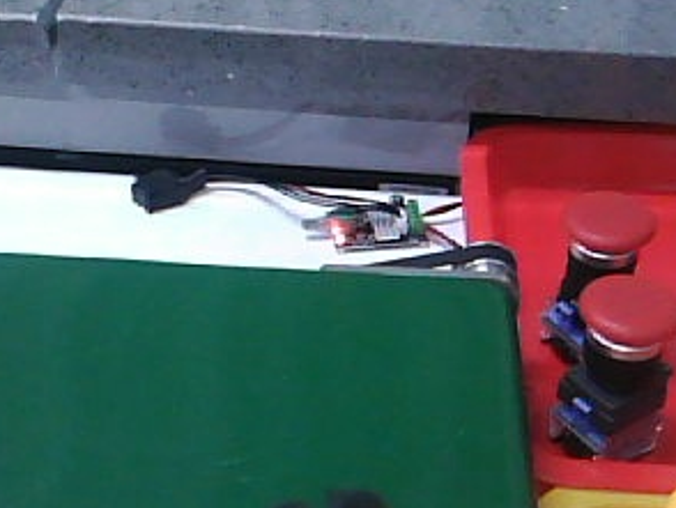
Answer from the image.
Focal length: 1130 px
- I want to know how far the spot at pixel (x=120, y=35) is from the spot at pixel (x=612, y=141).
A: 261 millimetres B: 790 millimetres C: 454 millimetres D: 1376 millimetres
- A
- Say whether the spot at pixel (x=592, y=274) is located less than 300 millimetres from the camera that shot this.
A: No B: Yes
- A
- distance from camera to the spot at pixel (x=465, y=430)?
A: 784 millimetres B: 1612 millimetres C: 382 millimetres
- C
